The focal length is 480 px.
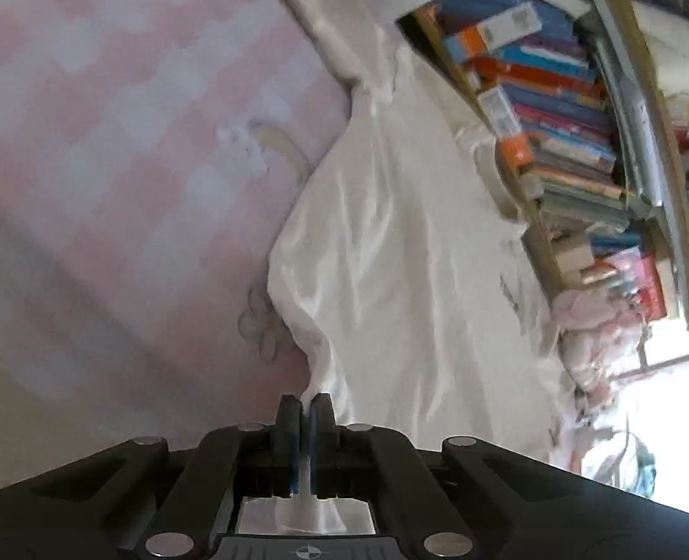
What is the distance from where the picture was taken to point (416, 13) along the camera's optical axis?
0.59 metres

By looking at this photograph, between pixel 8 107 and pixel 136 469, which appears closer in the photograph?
pixel 136 469

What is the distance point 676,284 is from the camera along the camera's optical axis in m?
0.87

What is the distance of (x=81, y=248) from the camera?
161 mm

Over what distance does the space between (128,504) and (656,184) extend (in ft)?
2.67

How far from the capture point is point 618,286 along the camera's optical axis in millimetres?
886

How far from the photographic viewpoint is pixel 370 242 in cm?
34.0

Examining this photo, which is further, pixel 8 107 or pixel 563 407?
pixel 563 407

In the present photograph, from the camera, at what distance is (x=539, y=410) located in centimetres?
61.7

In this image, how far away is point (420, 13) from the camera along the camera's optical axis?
59.2 centimetres

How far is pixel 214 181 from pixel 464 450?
0.613 ft

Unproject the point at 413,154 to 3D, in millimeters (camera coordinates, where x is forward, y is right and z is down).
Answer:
(469, 71, -127)

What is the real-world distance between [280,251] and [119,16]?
0.516 ft

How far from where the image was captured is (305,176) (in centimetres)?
29.9

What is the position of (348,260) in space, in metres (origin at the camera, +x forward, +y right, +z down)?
(0.309, 0.003, -0.013)

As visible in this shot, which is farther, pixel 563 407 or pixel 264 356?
pixel 563 407

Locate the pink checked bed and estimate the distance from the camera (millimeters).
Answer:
(68,126), 166 millimeters

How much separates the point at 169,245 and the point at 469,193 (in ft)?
1.55
